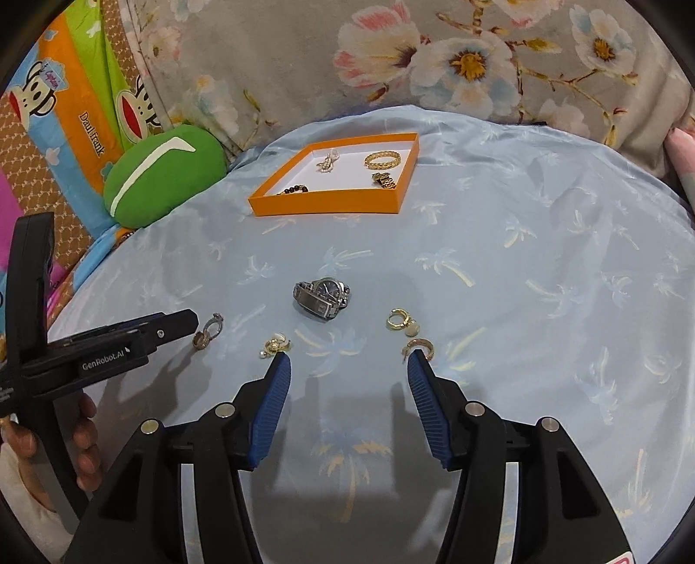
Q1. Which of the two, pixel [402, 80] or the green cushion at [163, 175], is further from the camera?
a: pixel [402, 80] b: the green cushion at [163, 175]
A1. b

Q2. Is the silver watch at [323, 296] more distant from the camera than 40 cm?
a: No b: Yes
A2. a

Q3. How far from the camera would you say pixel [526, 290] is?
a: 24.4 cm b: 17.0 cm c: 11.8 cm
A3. b

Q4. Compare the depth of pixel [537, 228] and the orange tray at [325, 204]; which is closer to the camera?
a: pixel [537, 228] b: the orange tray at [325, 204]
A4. a

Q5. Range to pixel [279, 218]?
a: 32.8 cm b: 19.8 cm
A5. a

